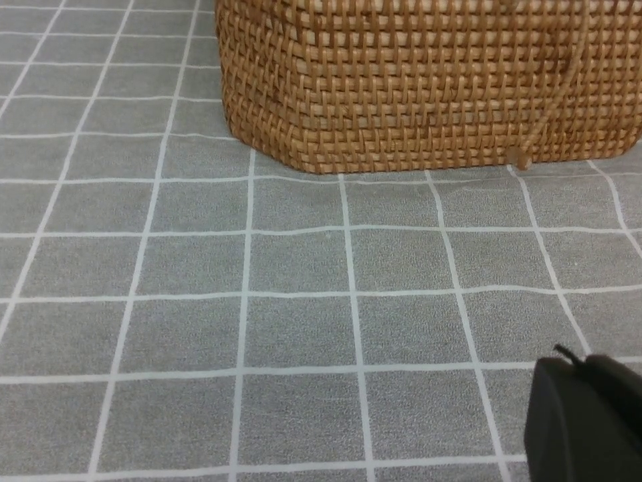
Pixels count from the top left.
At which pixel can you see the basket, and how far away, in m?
(443,80), 0.298 m
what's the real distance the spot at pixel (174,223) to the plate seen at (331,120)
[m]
I can't see the plate here.
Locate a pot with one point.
I'd need a view that shows the pot, and this one doesn't.
